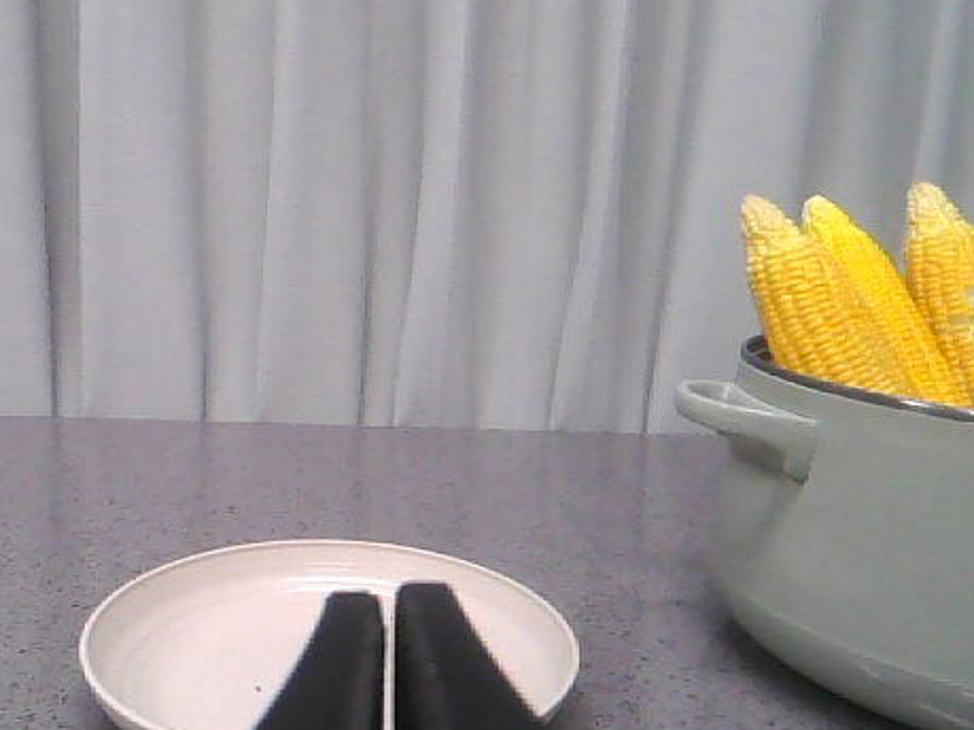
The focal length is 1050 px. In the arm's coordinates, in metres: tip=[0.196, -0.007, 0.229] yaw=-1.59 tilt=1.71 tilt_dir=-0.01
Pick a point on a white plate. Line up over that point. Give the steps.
White plate: at (219, 637)
Spot straight below the gripper: below the image
Error right in the image ≈ -0.060 m
Error up in the image ≈ 0.307 m
Image right, in the arm's axes = (cos(yaw), sin(yaw)) = (cos(-1.59), sin(-1.59)) = (-0.019, -1.000)
Image up, in the arm's axes = (-sin(yaw), cos(yaw)) = (1.000, -0.019)
Move = error right × image right + error up × image up = -0.060 × (-0.019, -1.000) + 0.307 × (1.000, -0.019) = (0.308, 0.054) m
New position = tip + move = (0.196, -0.007) + (0.308, 0.054) = (0.504, 0.047) m
Length of the move = √(0.308² + 0.054²) = 0.313 m
Lined up before the move (within 0.02 m)? 0.313 ≥ 0.02, so no
